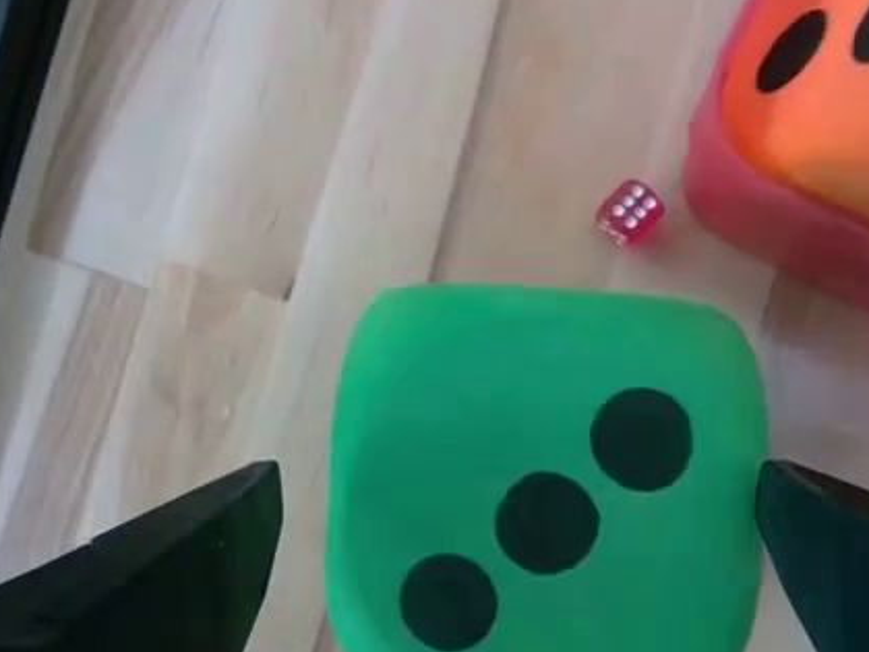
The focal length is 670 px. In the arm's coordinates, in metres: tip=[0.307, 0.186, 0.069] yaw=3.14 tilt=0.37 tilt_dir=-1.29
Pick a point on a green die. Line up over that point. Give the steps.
Green die: pixel (551, 412)
Where the gripper would land: (525, 482)
Error right in the image ≈ 0.005 m
Error up in the image ≈ 0.012 m
Image right, in the arm's axes = (cos(yaw), sin(yaw)) = (cos(3.14), sin(3.14)) = (-1.000, 0.002)
Image up, in the arm's axes = (-sin(yaw), cos(yaw)) = (-0.002, -1.000)
Move = error right × image right + error up × image up = 0.005 × (-1.000, 0.002) + 0.012 × (-0.002, -1.000) = (-0.005, -0.012) m
New position = tip + move = (0.307, 0.186) + (-0.005, -0.012) = (0.302, 0.174) m
Length of the move = √((-0.005)² + (-0.012)²) = 0.013 m
Already lined up (within 0.02 m)? 0.013 < 0.02, so yes
